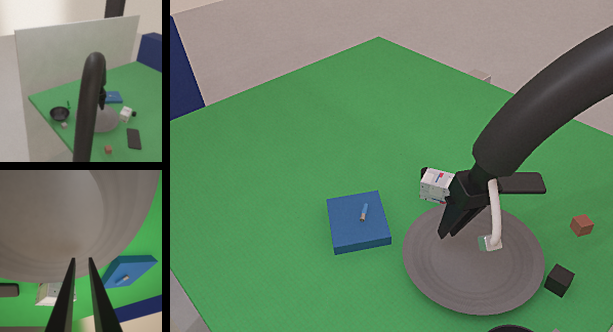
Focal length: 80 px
Input: Which one is less deep in the scene, the plate at (69, 219) or the battery at (122, 279)? Tell me briefly.
Output: That would be the plate.
Input: How far off is the box at (49, 294) from whoever took this picture? A rough figure will do. Tell me briefly.
Output: 7 in.
Input: How far does the camera sit from the point at (123, 256)? A rough figure will do. Tell me briefly.
Output: The camera is 8 in from the point at (123, 256).
Input: Estimate depth: the point at (125, 176). A rough figure will do. Tell me briefly.
Output: About 3 in.
Input: Estimate how far from the lens the point at (10, 248) is. A rough figure will do. Tell me briefly.
Output: It's 5 in away.
Input: What's the distance from my viewpoint to the point at (160, 296)? A rough figure will do. Tell me briefly.
Output: About 44 in.
Input: Work out how far the battery at (122, 279) is from the box at (49, 294). A rough figure will do. Tell me briefly.
Output: ~8 in
Input: How far away from the viewer does the point at (155, 310) sit? A rough figure will do. Tell me briefly.
Output: Roughly 42 in from the viewpoint.
